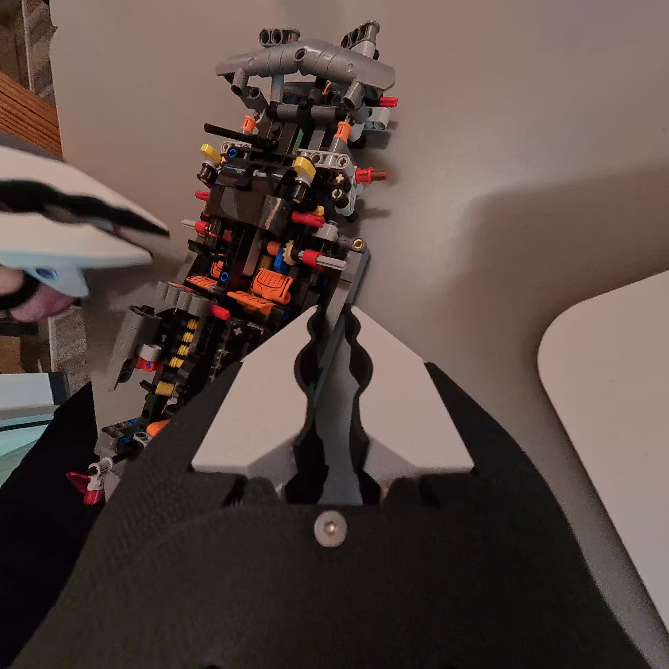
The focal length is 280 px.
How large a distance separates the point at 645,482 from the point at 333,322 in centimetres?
14.5

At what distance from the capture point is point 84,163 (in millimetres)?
266

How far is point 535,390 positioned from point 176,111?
320mm

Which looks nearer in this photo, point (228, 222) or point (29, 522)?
point (228, 222)

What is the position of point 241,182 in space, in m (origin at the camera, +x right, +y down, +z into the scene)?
(-0.047, -0.076, 0.141)

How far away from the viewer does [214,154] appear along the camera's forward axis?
0.507ft

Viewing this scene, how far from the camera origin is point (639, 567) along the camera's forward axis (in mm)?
108

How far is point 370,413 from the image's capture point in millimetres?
76

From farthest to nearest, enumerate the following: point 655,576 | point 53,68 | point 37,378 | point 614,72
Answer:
point 37,378
point 53,68
point 614,72
point 655,576

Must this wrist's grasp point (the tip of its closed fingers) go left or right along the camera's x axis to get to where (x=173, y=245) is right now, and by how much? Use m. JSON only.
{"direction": "left", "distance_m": 0.125}

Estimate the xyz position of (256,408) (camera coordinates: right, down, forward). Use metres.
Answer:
(-0.022, 0.020, 0.077)

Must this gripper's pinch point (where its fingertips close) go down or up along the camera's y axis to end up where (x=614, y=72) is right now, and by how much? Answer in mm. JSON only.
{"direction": "up", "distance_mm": 107}

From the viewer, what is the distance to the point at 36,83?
73.25 inches

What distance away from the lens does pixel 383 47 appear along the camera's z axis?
0.564 feet

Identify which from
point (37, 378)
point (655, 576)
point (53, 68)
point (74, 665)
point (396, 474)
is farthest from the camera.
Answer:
point (37, 378)

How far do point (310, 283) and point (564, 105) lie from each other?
0.15 m

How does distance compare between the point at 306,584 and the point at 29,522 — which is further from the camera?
the point at 29,522

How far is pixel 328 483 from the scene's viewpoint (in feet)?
0.52

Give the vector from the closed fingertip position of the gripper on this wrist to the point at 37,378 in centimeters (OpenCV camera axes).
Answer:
(-141.2, 22.5, 118.3)

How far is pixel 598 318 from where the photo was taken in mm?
121

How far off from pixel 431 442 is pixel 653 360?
11.5 centimetres

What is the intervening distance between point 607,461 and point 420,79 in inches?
8.41

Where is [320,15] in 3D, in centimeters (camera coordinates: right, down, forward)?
(-0.9, -21.6, 19.0)

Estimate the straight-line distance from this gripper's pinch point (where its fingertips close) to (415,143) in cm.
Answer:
10.4

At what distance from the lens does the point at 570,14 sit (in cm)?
13.9

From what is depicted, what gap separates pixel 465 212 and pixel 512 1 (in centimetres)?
11.6

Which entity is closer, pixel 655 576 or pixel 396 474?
pixel 396 474
